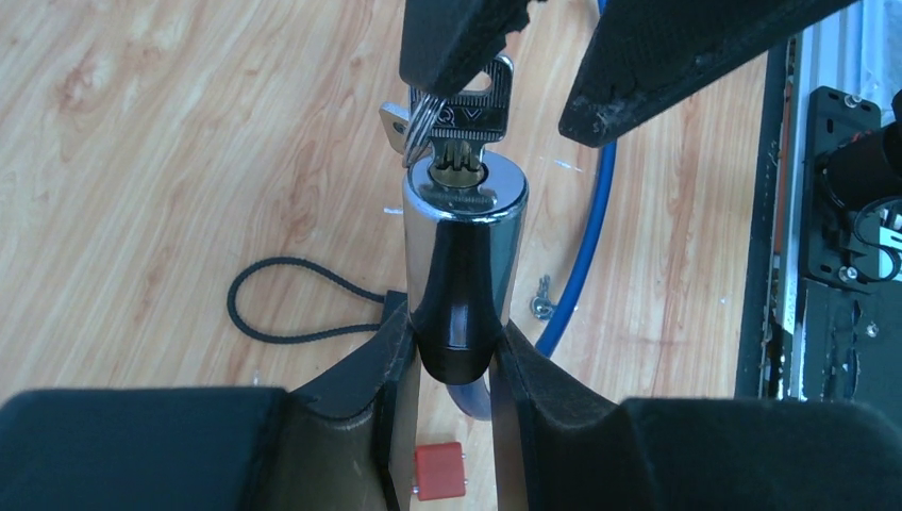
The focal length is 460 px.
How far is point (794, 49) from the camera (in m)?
0.467
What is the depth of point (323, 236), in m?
0.343
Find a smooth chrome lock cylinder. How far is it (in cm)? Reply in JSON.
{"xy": [465, 208], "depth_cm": 8.5}
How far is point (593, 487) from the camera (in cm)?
4.6
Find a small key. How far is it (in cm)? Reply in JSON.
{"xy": [543, 308], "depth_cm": 35.2}
